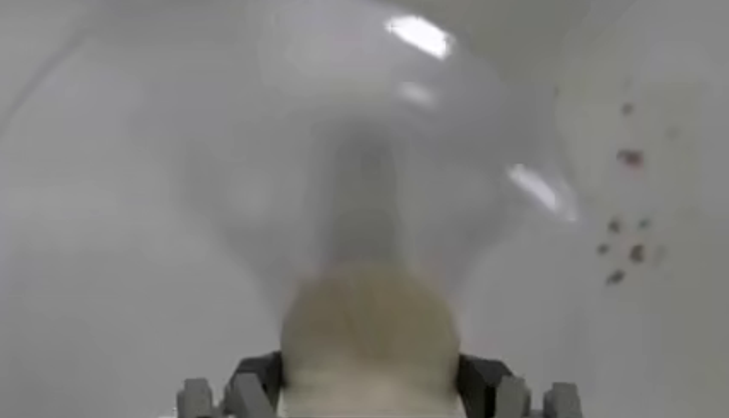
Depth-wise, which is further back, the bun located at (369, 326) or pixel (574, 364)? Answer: pixel (574, 364)
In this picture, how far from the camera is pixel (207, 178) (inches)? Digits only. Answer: 11.6
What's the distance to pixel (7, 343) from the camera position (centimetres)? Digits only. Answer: 26.2
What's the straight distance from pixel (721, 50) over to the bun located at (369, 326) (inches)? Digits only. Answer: 11.1
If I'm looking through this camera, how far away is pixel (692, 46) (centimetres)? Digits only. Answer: 34.7
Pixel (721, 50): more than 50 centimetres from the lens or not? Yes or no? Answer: No
